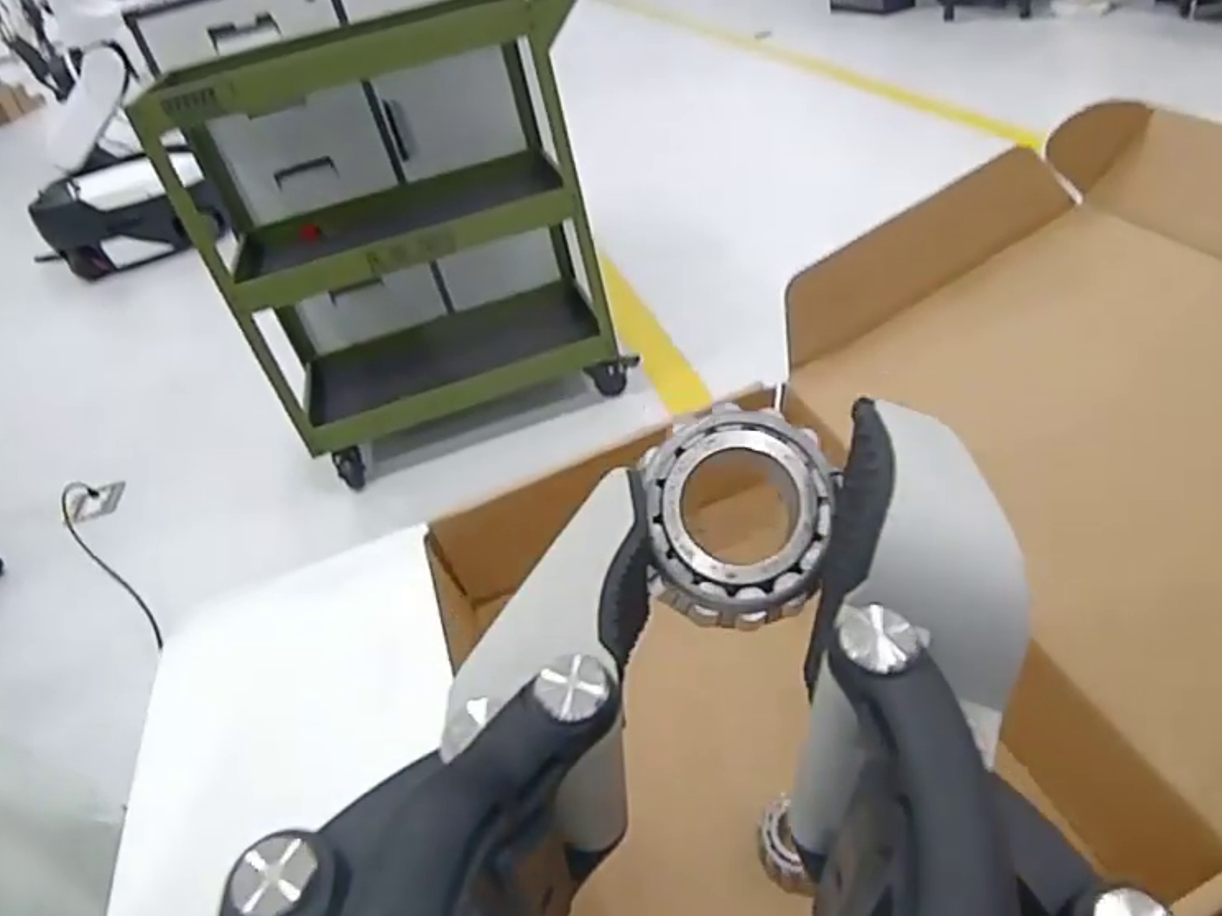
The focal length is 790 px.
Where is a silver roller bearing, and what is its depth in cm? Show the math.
Pixel: (735, 596)
Edge pixels: (739, 408), (739, 627)
Apparent size = 627 - 408 = 219 px
True size ≈ 3.6 cm
Distance from the camera = focal length · true size / apparent size = 790 · 3.6 / 219 = 13.0 cm
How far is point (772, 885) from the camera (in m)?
0.306
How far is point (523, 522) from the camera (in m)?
0.433
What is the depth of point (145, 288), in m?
2.641
